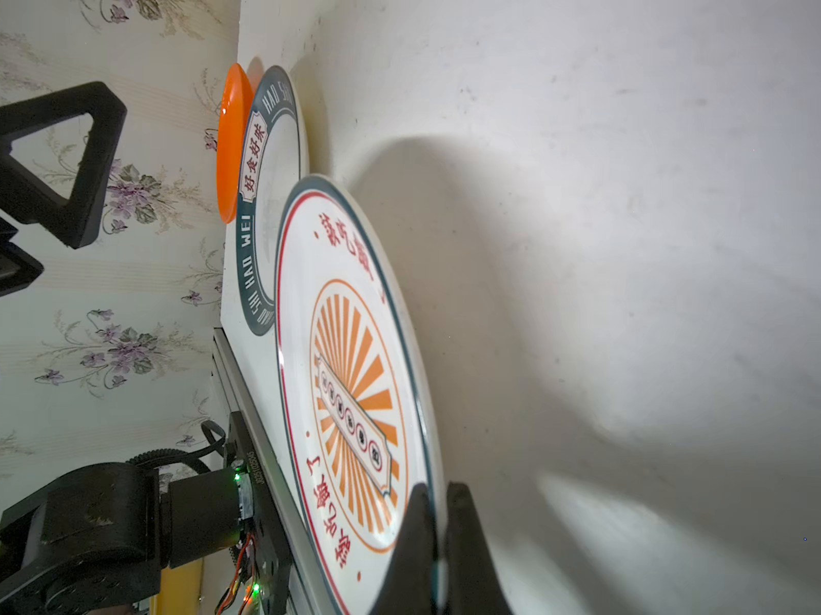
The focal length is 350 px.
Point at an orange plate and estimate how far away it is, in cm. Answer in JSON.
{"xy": [230, 144], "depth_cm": 39.3}
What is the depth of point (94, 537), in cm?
22.7
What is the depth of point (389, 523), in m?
0.076
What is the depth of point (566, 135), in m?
0.085
